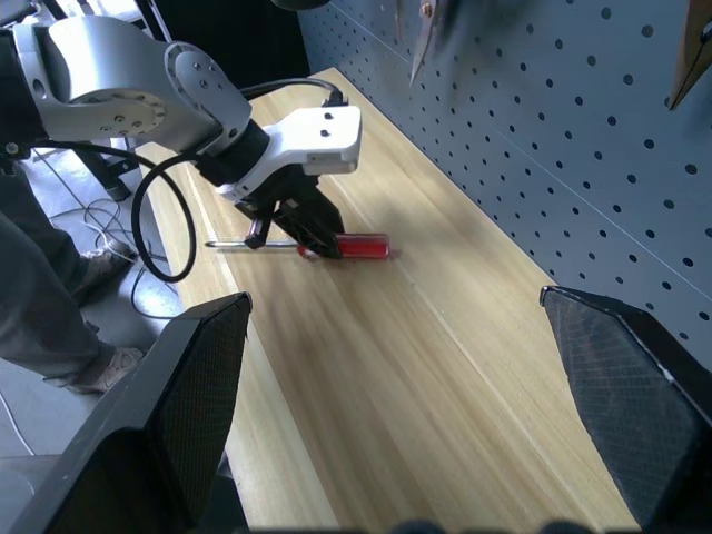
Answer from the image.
camera depth of the point at 303,413 ... 305mm
camera depth of the point at 76,255 ... 1240mm
camera depth of the point at 495,72 ... 301mm
camera depth of the point at 325,56 ... 622mm
camera depth of the point at 289,366 ... 328mm
camera depth of the point at 233,200 ... 329mm
